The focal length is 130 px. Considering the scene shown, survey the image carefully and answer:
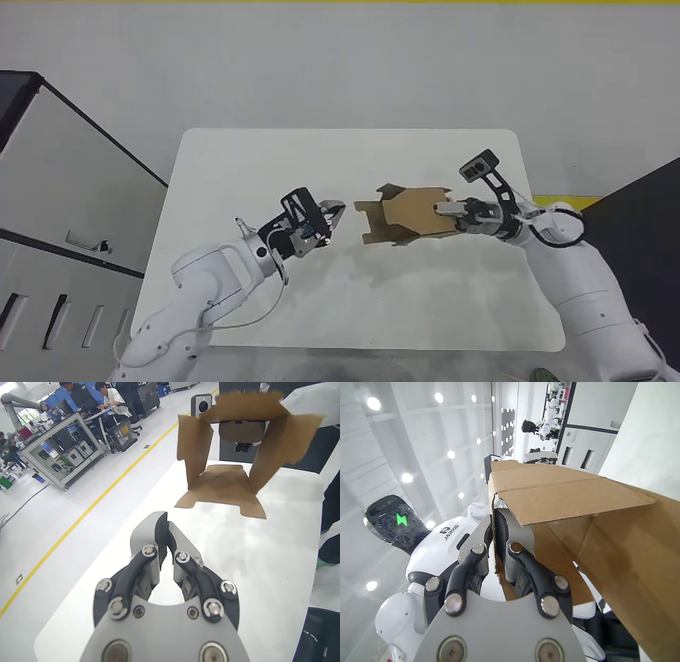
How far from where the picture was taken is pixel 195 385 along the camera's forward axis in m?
4.220

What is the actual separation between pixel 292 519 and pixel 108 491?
2.109 metres

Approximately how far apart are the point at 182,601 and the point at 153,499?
1.316 ft

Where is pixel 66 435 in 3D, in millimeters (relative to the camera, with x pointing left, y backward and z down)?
(2243, -2673, -1994)

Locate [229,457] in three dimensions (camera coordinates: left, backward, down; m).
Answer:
(-0.553, -1.079, -0.575)

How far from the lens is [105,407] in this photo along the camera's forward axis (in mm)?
2347

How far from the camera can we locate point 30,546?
184.8 centimetres

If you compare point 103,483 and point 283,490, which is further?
point 103,483

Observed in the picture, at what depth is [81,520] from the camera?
176.2 centimetres

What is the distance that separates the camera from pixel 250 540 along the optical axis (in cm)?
35.0

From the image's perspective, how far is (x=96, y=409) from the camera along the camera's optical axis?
221.3cm

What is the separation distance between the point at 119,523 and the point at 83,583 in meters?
1.133

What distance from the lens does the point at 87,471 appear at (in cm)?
261.2

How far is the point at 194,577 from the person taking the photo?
3.14 inches

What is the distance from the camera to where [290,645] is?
0.210 metres

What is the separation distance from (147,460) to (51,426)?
1.912 meters

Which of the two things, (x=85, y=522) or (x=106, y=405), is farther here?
(x=106, y=405)

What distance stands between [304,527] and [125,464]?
97.00 inches

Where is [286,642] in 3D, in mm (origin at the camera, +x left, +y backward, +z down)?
(-242, -215, 239)

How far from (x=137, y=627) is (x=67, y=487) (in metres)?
3.302

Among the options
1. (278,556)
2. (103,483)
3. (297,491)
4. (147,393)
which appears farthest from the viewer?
(147,393)

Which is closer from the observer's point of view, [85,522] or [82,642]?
[82,642]

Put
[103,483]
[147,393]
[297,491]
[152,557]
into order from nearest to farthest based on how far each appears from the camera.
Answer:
[152,557] < [297,491] < [103,483] < [147,393]
